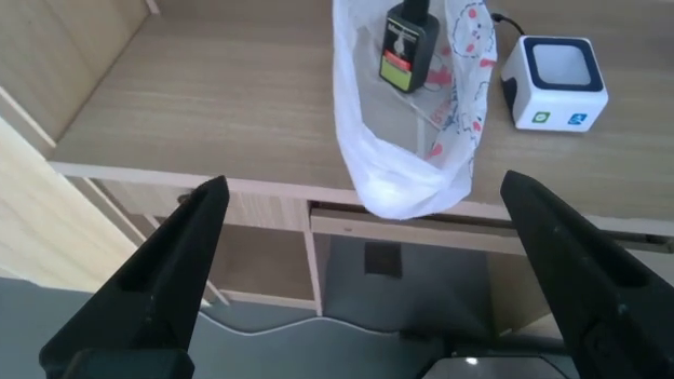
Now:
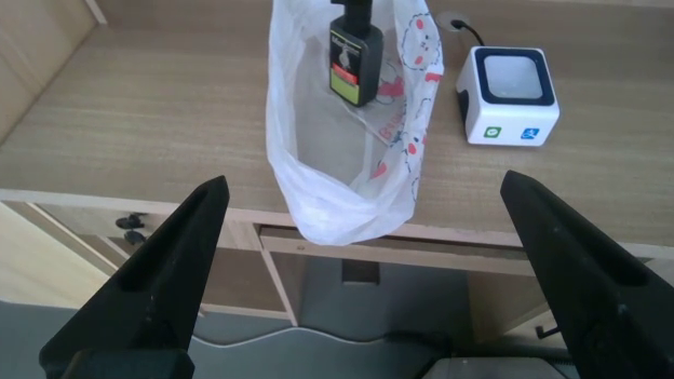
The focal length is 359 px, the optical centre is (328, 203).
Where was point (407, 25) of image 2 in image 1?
[458, 15]
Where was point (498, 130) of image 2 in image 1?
[547, 115]
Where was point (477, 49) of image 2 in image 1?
[526, 38]
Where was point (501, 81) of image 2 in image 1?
[550, 68]
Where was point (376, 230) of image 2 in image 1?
[436, 205]
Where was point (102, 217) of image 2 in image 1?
[159, 194]
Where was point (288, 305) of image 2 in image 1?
[318, 292]
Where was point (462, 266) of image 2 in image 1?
[504, 249]
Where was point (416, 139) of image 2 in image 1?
[479, 118]
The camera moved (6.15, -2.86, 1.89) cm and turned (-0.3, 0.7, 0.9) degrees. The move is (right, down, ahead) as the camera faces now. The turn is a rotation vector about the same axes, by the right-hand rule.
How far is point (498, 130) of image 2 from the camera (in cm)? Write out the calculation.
Match in image 1: (547, 115)
Lens distortion: small
With the camera's turn undone = (547, 115) rotated by (0.3, -0.7, -0.9) degrees = (540, 110)
Shift in x = 540 - 498 = 42 px
Pixels from centre = 540 - 328 = 212 px
Depth = (focal length * move right - pixels from centre * move ahead) / shift = (359 * 6.15 - 212 * 1.89) / 42 = (2207.85 - 400.68) / 42 = 1807.17 / 42 = 43.0 cm
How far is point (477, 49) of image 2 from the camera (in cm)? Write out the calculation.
Match in image 1: (526, 38)
Lens distortion: small
With the camera's turn undone = (526, 38) rotated by (0.3, -0.7, -0.9) degrees = (518, 34)
Shift in x = 518 - 477 = 41 px
Pixels from centre = 518 - 328 = 190 px
Depth = (focal length * move right - pixels from centre * move ahead) / shift = (359 * 6.15 - 190 * 1.89) / 41 = (2207.85 - 359.1) / 41 = 1848.75 / 41 = 45.1 cm
